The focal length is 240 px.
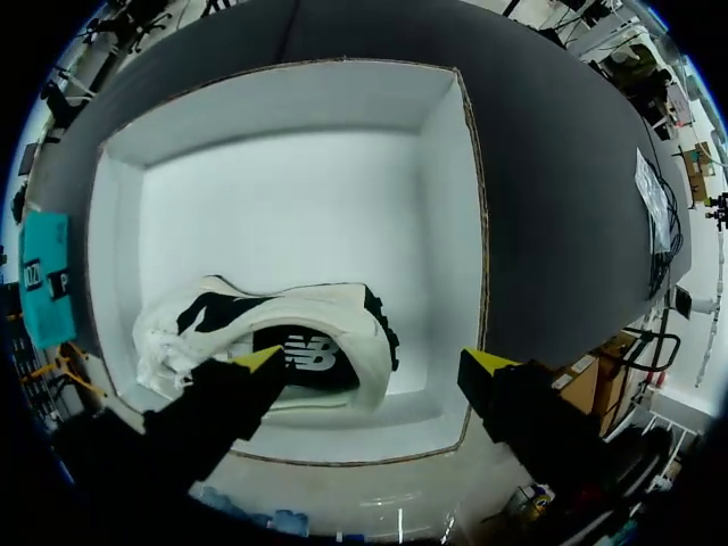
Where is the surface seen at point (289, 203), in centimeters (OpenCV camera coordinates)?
(-7.8, -6.3, 22.0)

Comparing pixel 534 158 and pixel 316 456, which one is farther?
pixel 534 158

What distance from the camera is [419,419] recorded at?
0.604 ft

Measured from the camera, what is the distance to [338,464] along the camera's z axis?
0.447ft

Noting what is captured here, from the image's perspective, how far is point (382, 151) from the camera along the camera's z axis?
226 mm

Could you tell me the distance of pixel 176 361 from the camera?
13.2 centimetres

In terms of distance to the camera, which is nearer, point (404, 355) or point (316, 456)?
point (316, 456)

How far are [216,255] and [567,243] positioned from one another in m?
0.442

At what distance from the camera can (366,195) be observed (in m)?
0.224

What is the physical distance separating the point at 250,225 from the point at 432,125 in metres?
0.204

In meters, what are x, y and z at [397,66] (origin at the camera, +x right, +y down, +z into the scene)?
(0.020, -0.144, 0.126)

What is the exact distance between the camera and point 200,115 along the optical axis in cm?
14.7

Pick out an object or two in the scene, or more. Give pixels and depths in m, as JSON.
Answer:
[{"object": "white shoe", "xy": [215, 330], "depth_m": 0.136}, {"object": "dark desk", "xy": [556, 206], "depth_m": 0.247}, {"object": "white shoebox", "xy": [307, 217], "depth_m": 0.221}]

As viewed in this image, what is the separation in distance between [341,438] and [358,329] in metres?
0.104

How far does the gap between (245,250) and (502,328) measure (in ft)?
0.977

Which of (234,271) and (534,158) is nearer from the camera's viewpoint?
(234,271)

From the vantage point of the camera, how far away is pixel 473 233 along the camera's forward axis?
14.5 cm

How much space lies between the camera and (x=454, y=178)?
0.540 feet
